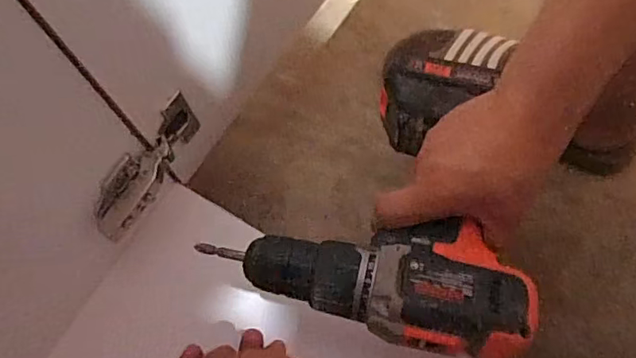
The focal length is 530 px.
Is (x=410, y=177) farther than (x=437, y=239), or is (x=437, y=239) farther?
(x=410, y=177)

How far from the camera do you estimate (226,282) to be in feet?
1.46

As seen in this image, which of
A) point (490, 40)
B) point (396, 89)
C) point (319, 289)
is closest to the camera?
point (319, 289)

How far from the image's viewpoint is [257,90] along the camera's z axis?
1.874 feet

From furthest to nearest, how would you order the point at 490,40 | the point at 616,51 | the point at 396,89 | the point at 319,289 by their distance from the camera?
the point at 490,40, the point at 396,89, the point at 319,289, the point at 616,51

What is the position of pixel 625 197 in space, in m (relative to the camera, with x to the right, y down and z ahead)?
(0.315, 0.019, 0.544)

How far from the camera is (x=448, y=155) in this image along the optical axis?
35.4cm

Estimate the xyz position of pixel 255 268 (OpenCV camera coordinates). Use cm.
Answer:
(-4.2, 6.1, 36.0)

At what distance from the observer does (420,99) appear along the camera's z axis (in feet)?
1.39

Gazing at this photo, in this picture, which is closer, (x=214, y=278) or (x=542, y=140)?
(x=542, y=140)

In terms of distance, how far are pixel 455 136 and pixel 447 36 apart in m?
0.25

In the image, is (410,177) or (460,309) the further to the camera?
(410,177)

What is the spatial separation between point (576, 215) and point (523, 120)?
26.9 centimetres

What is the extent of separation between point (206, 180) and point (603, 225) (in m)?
0.40

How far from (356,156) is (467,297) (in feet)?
0.84

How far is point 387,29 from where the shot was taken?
23.99 inches

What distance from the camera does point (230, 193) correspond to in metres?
0.54

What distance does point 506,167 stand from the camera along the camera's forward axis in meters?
0.33

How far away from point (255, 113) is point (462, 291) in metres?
0.32

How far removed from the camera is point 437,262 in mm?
337

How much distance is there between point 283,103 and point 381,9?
0.551 ft

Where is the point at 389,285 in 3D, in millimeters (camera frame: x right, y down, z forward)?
(45, 66, 331)

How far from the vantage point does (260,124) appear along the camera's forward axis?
1.845 ft
